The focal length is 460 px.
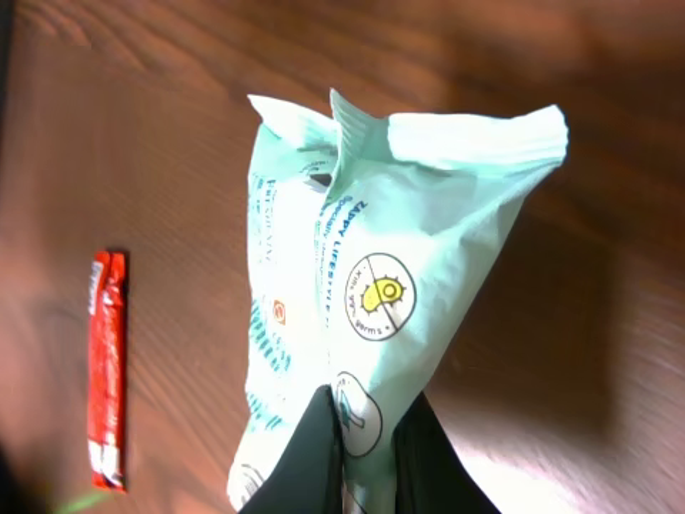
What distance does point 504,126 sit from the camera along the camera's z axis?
79 mm

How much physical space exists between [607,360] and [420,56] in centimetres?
11.7

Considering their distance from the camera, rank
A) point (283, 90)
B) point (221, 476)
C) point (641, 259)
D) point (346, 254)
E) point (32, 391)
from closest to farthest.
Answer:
point (346, 254) < point (641, 259) < point (283, 90) < point (221, 476) < point (32, 391)

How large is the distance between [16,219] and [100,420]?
223 millimetres

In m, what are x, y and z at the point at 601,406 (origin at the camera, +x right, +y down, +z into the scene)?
(0.075, 0.043, 0.130)

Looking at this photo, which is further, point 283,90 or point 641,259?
point 283,90

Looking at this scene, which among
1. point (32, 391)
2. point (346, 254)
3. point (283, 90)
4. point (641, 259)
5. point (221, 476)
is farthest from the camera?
point (32, 391)

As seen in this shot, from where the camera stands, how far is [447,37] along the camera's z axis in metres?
0.157

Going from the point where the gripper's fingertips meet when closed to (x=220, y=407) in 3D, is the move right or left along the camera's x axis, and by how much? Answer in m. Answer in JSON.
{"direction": "left", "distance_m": 0.066}

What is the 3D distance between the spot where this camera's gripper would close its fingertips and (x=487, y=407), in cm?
7.3

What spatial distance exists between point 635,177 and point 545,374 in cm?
6.3

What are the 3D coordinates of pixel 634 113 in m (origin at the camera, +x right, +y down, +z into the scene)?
(0.080, -0.039, 0.123)

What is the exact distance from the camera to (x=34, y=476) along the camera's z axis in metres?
0.402

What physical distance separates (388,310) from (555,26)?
116mm

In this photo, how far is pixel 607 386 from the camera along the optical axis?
0.422ft

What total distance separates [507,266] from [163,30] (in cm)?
23.6

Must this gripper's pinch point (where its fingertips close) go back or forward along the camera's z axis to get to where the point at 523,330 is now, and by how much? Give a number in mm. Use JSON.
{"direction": "forward", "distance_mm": 49}

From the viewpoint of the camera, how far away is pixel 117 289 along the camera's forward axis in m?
0.292

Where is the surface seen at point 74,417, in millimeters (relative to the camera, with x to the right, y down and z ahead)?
(-197, 119, 349)

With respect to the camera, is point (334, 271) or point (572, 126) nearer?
point (334, 271)

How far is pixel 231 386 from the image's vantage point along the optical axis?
0.233 metres

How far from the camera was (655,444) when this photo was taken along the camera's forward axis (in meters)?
0.122

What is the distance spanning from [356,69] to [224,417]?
0.581ft

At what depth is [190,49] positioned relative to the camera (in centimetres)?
24.9

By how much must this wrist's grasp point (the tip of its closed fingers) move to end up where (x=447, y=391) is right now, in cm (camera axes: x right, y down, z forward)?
(3.3, 1.2, 6.5)

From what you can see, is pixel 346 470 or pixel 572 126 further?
pixel 572 126

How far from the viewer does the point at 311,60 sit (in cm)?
19.6
